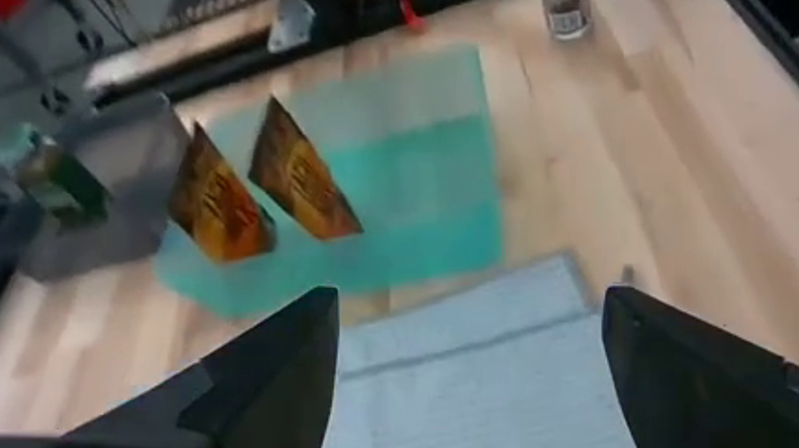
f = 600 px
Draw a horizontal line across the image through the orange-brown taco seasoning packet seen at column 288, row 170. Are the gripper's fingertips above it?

Nope.

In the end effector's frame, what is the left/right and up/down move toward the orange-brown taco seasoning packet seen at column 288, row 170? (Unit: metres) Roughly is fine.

0.10 to the left / 0.06 down

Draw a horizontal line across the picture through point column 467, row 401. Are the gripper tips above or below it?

Above.

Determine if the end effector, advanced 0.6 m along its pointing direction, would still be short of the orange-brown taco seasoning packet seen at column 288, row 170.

Nope.

